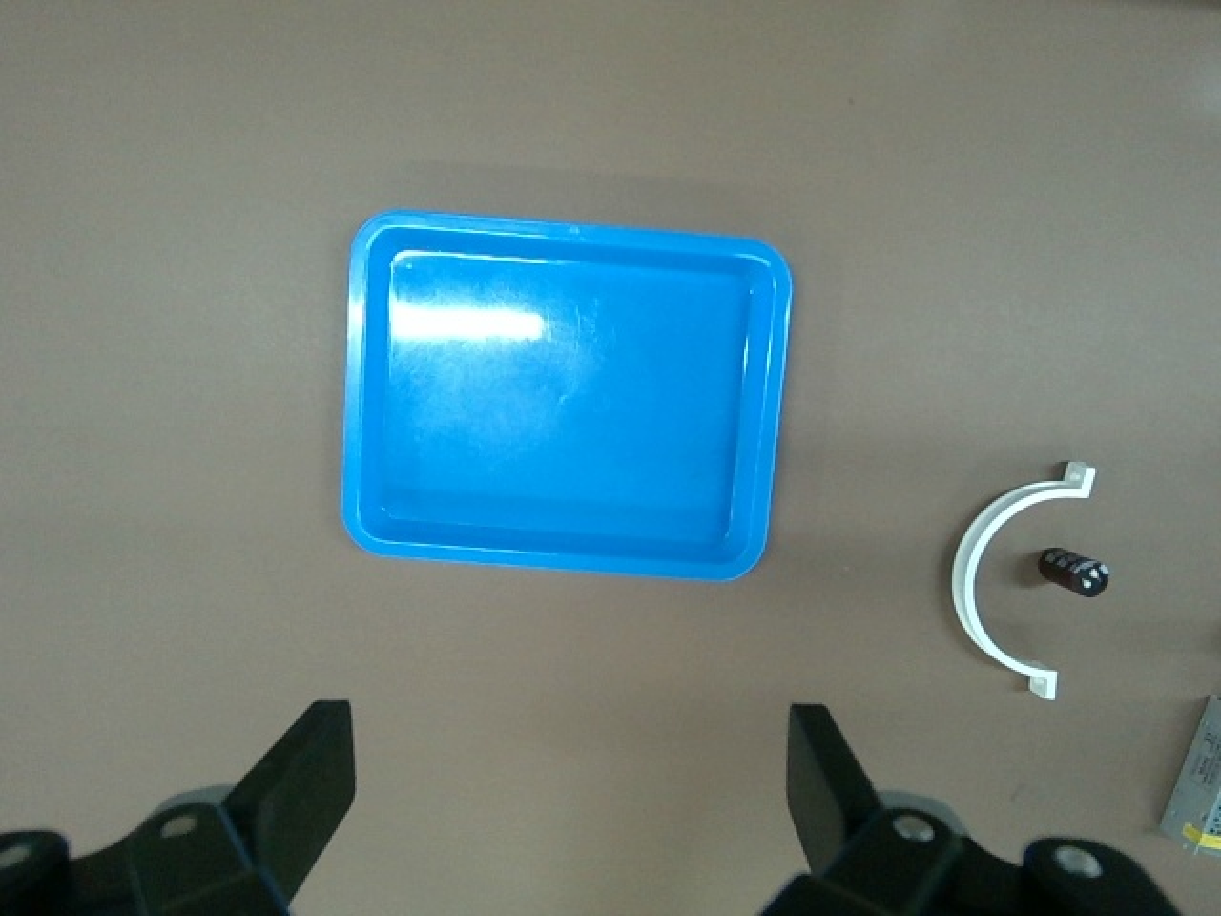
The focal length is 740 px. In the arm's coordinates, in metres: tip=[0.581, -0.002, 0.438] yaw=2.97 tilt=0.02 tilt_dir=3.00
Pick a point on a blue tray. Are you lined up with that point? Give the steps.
Blue tray: pixel (561, 405)
Going straight down, the gripper lands at: (592, 495)
Error right in the picture ≈ -0.023 m
Error up in the picture ≈ 0.073 m
Picture right, in the arm's axes = (cos(yaw), sin(yaw)) = (cos(2.97), sin(2.97)) = (-0.985, 0.171)
Picture up, in the arm's axes = (-sin(yaw), cos(yaw)) = (-0.171, -0.985)
Move = error right × picture right + error up × picture up = -0.023 × (-0.985, 0.171) + 0.073 × (-0.171, -0.985) = (0.010, -0.076) m
Target = tip + move = (0.581, -0.002) + (0.010, -0.076) = (0.591, -0.078) m
Length of the move = √(0.010² + (-0.076)²) = 0.077 m
Lined up (within 0.02 m)? 0.077 ≥ 0.02, so no
